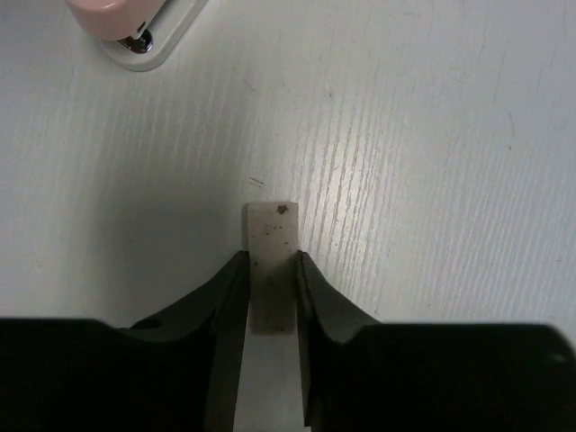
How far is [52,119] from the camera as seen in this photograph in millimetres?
141

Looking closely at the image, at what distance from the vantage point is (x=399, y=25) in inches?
5.87

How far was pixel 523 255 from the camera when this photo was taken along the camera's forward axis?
16.1cm

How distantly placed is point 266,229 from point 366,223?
44mm

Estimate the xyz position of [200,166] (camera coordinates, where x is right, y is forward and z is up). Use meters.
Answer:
(-0.037, 0.147, 0.023)

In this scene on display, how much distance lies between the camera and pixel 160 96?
0.472 feet

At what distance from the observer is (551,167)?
0.522 feet

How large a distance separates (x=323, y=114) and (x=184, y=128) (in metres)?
0.059

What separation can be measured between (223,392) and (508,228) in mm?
143

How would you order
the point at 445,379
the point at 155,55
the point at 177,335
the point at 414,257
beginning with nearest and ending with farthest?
1. the point at 445,379
2. the point at 177,335
3. the point at 155,55
4. the point at 414,257

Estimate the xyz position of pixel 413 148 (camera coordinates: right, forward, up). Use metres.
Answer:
(0.055, 0.154, 0.032)

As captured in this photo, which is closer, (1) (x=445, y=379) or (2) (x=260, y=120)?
(1) (x=445, y=379)

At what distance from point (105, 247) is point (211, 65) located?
0.088 m

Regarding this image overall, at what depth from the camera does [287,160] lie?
150mm

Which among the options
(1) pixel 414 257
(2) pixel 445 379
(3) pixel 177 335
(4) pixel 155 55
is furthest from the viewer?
(1) pixel 414 257

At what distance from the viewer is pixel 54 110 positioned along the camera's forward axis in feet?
0.463

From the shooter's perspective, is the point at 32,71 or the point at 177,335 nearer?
the point at 177,335

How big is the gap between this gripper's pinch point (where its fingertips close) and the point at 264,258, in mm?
6

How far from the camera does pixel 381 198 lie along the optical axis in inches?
6.07

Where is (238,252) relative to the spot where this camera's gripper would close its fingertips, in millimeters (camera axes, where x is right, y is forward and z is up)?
(-15, 2, 3)

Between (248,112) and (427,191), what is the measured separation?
0.277 ft

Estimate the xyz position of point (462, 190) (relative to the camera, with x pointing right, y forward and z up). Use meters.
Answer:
(0.078, 0.157, 0.014)

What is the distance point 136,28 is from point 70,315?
0.382 feet

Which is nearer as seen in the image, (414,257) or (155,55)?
(155,55)

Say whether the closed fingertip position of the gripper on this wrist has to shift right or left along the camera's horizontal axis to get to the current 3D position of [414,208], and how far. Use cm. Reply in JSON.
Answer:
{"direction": "right", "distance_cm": 6.2}

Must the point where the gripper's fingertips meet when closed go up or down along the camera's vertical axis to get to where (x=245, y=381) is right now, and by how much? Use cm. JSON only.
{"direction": "down", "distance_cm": 5.4}

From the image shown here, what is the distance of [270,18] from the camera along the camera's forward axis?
0.145 m
